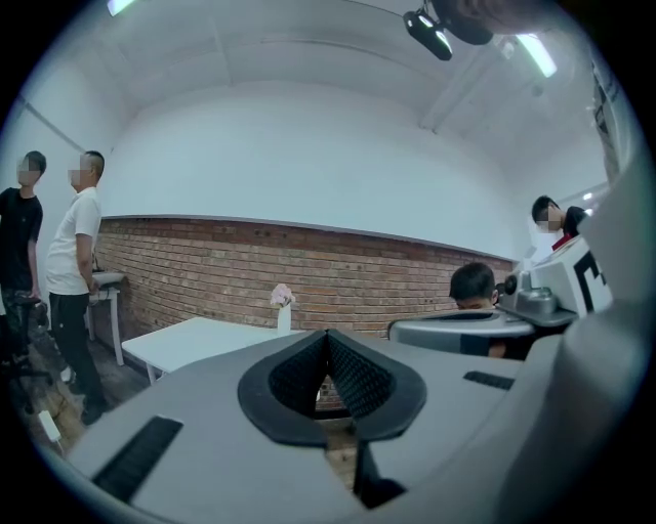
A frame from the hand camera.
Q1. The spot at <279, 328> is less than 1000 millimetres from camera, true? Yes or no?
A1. Yes

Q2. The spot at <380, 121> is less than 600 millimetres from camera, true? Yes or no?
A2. No

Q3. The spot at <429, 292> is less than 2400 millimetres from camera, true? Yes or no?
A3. Yes

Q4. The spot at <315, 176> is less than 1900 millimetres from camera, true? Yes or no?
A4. Yes

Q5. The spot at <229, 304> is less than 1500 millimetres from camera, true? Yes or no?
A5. Yes

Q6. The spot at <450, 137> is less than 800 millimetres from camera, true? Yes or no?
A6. No

